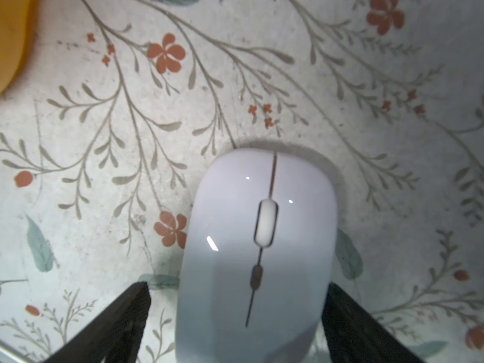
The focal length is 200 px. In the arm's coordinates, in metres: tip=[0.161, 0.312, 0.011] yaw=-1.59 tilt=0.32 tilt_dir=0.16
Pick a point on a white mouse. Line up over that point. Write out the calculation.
White mouse: at (258, 260)
Spot straight below the gripper: (237, 294)
Offset right in the picture ≈ 0.007 m
Offset up in the picture ≈ 0.027 m
Picture right, in the arm's axes = (cos(yaw), sin(yaw)) = (cos(-1.59), sin(-1.59)) = (-0.019, -1.000)
Picture up, in the arm's axes = (-sin(yaw), cos(yaw)) = (1.000, -0.019)
Move = offset right × picture right + offset up × picture up = 0.007 × (-0.019, -1.000) + 0.027 × (1.000, -0.019) = (0.027, -0.008) m
Target = tip + move = (0.161, 0.312) + (0.027, -0.008) = (0.188, 0.304) m
Distance to move = √(0.027² + (-0.008)²) = 0.028 m
Lined up before moving (within 0.02 m)? 0.028 ≥ 0.02, so no
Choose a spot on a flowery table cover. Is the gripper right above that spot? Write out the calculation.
Flowery table cover: at (389, 89)
Spot straight below the gripper: (237, 294)
Offset right in the picture ≈ 0.059 m
Offset up in the picture ≈ 0.085 m
Picture right, in the arm's axes = (cos(yaw), sin(yaw)) = (cos(-1.59), sin(-1.59)) = (-0.019, -1.000)
Picture up, in the arm's axes = (-sin(yaw), cos(yaw)) = (1.000, -0.019)
Move = offset right × picture right + offset up × picture up = 0.059 × (-0.019, -1.000) + 0.085 × (1.000, -0.019) = (0.084, -0.061) m
Target = tip + move = (0.161, 0.312) + (0.084, -0.061) = (0.245, 0.251) m
Distance to move = √(0.084² + (-0.061)²) = 0.104 m
Lined up (within 0.02 m)? 0.104 ≥ 0.02, so no
